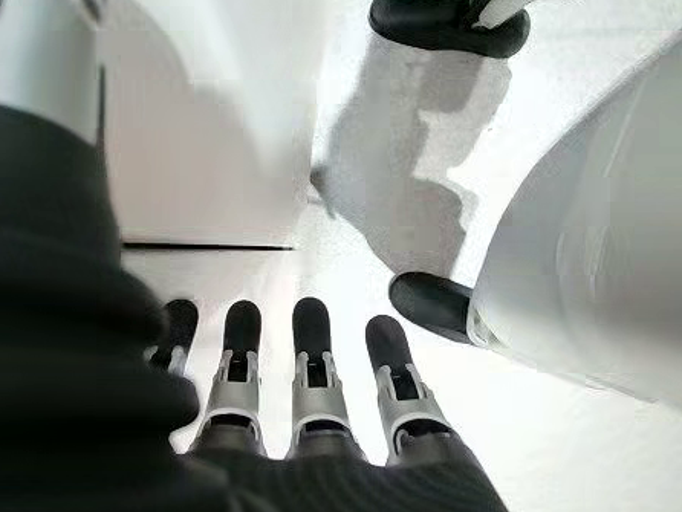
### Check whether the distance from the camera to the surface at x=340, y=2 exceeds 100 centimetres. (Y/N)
N.

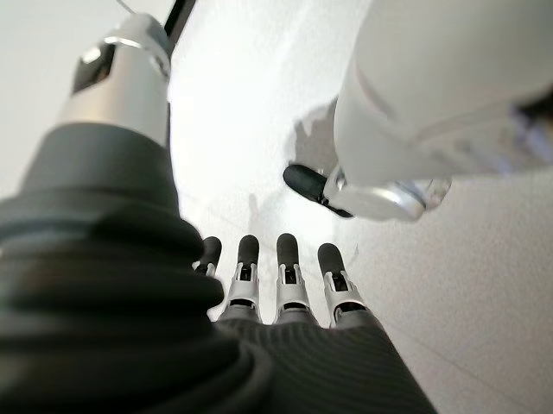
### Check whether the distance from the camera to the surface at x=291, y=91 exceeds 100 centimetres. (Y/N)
N.

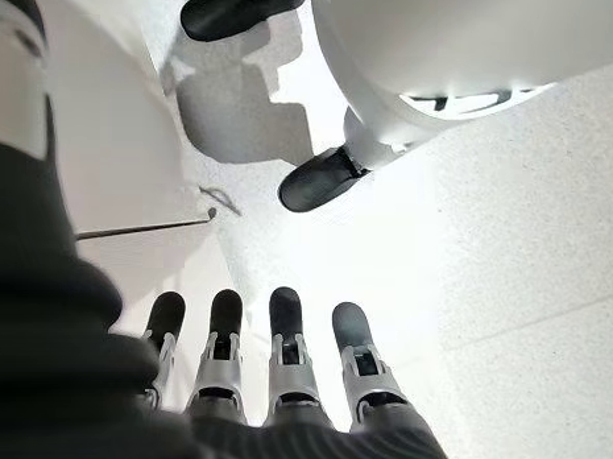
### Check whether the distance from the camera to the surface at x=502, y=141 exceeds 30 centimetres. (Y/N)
Y.

